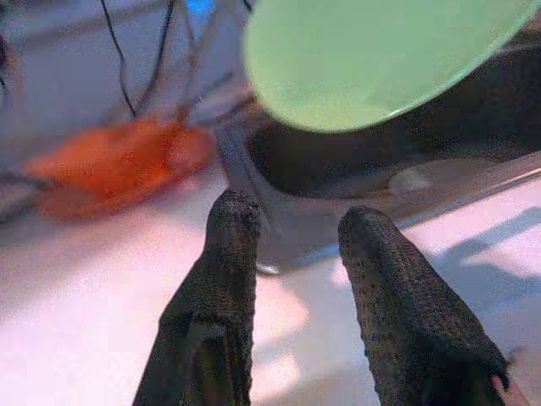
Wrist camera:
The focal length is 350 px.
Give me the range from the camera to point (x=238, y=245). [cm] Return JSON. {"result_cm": 7.9}
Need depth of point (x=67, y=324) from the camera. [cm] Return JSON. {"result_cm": 22.3}
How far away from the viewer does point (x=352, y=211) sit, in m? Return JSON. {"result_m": 0.095}
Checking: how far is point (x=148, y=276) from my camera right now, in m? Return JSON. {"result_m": 0.248}
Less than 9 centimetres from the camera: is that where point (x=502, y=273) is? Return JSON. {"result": false}
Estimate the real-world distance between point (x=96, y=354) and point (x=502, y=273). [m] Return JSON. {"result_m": 0.225}
